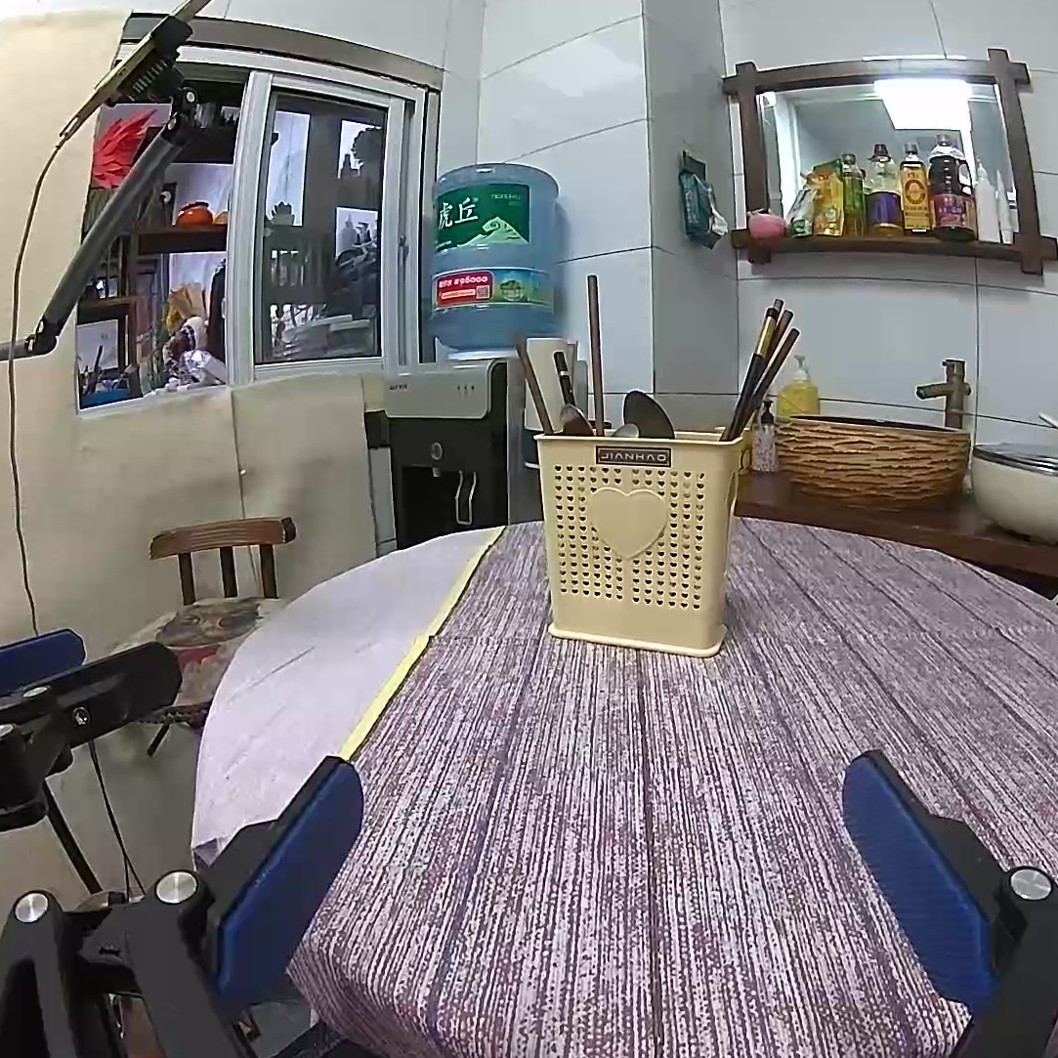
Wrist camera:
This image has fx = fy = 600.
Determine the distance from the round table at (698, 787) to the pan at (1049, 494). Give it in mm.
752 mm
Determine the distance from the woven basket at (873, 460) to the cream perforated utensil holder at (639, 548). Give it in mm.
638 mm
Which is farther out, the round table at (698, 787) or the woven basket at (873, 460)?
The woven basket
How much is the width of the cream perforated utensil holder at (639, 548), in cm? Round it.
13 cm
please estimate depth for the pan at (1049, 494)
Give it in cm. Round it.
68 cm
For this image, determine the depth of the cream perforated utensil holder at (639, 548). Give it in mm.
412 mm
